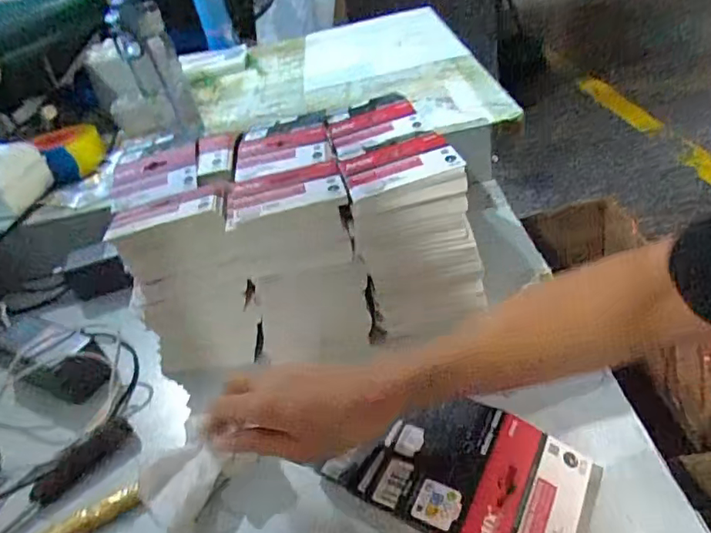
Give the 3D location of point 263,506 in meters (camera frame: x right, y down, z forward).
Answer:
(-0.071, 0.185, 0.406)

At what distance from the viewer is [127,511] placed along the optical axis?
417 mm

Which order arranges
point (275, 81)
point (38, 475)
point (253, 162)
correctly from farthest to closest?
point (275, 81), point (253, 162), point (38, 475)

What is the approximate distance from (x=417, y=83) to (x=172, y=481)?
731mm

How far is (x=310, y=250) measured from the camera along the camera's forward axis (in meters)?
0.479

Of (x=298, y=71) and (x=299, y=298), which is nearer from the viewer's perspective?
(x=299, y=298)

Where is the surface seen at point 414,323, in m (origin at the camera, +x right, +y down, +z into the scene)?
(0.057, 0.056, 0.518)

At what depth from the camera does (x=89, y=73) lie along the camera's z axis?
1.096m

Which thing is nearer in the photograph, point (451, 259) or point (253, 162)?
point (451, 259)

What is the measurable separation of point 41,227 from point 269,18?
1.606m

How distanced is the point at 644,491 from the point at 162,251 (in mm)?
418

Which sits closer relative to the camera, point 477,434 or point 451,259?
point 477,434

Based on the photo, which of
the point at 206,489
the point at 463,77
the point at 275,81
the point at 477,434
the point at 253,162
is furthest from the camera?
the point at 275,81

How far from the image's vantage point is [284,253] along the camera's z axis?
1.564ft

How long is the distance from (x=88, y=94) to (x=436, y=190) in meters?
0.979

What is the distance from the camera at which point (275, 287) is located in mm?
493

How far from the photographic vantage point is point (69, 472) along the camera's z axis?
457 millimetres

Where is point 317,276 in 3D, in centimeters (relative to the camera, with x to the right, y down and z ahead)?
(-3.5, 0.9, 48.8)

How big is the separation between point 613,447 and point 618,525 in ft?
0.191

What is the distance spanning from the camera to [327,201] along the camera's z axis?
0.467 m

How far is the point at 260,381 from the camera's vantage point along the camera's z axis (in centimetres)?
34.5

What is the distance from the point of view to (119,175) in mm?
611

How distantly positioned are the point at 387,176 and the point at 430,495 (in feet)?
0.859
